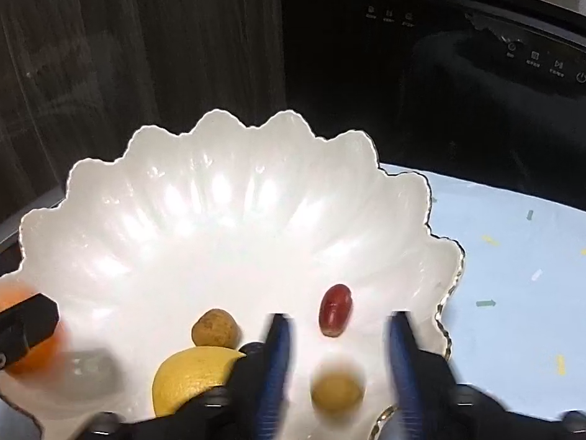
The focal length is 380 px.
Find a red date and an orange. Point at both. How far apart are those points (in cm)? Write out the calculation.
Red date: pixel (336, 307), depth ~ 22.5 cm
Orange: pixel (43, 354), depth ~ 16.1 cm
Difference in the image plane ~ 16.8 cm
Depth difference = 22.5 - 16.1 = 6.4 cm
Total distance = sqrt(difference in the image plane**2 + depth difference**2) = sqrt(16.8**2 + 6.4**2) = 18.0 cm
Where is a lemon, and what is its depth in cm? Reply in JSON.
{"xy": [189, 380], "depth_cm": 15.0}
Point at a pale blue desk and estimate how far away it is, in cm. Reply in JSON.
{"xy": [549, 292], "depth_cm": 25.4}
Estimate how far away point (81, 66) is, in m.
0.37
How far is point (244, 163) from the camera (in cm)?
29.5
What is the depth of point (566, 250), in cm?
28.2
